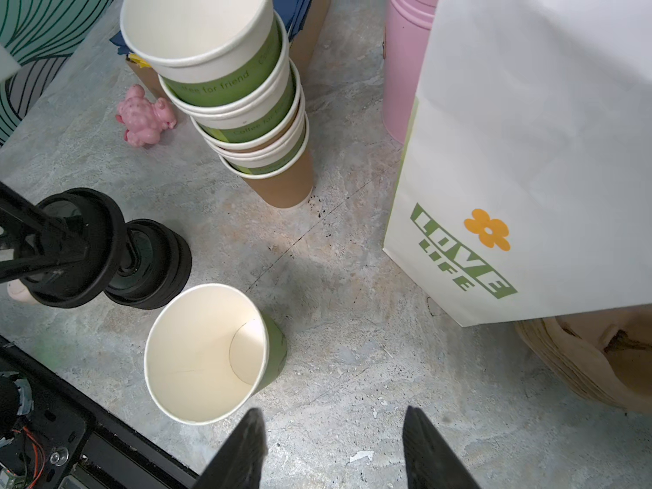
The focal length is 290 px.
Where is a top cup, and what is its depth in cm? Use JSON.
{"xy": [211, 44], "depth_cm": 15.5}
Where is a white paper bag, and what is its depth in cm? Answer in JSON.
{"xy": [574, 129], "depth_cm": 8.1}
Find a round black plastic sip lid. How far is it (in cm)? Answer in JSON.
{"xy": [89, 211], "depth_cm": 22.0}
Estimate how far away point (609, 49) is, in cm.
6.3
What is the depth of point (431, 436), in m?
0.077
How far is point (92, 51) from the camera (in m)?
0.460
